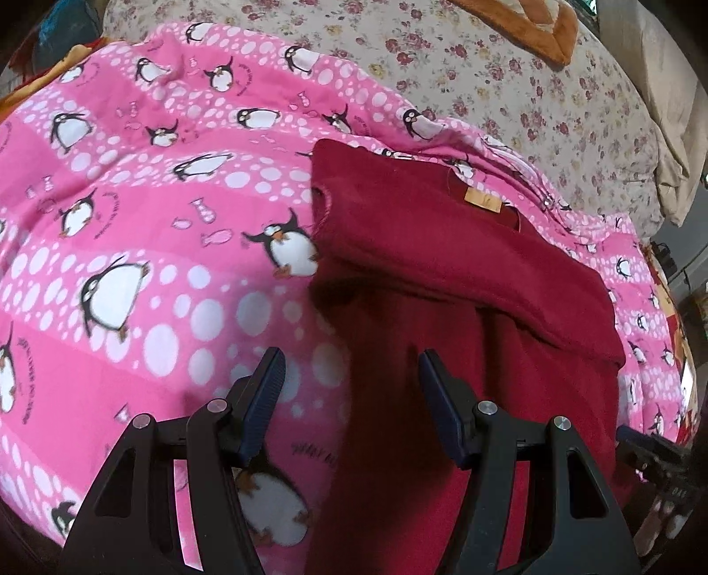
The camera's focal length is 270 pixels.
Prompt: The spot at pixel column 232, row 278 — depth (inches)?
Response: 5.5 in.

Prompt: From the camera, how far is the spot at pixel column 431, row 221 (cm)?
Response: 16.7 cm.

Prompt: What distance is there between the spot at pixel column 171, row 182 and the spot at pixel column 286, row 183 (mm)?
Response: 97 mm.

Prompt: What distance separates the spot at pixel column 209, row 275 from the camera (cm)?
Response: 13.4 cm.

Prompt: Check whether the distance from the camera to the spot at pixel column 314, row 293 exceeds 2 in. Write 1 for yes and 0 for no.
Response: 1

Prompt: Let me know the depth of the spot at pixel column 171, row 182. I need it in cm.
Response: 17.0 cm.

